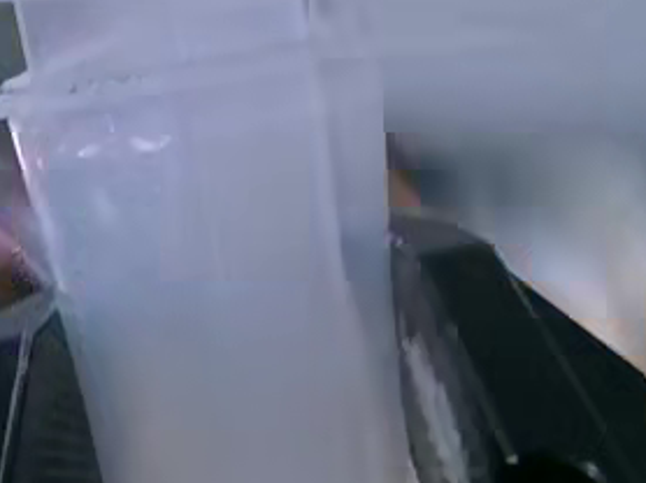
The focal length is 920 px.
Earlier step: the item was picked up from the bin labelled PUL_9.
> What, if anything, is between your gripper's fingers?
A cloudy, pale plastic container is between my fingers.
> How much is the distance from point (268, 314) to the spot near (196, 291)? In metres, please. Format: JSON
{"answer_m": 0.007}
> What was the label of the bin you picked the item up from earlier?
The bin was labelled PUL_9.
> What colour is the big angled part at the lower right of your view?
Black or very dark
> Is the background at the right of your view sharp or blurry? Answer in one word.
Blurry
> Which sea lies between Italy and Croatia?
The Adriatic Sea lies between Italy and Croatia.
